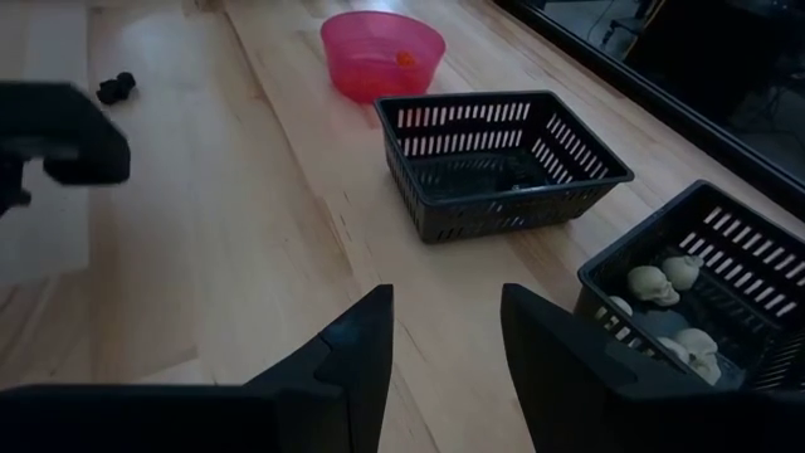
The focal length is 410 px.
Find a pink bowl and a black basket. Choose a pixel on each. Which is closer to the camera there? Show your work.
Pink bowl: at (384, 49), depth ≈ 43.4 cm
Black basket: at (501, 165), depth ≈ 34.3 cm
Depths: 34.3 < 43.4
Closer to the camera: black basket
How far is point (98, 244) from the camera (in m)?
0.243
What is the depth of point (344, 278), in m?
0.250
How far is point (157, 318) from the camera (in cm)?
21.7
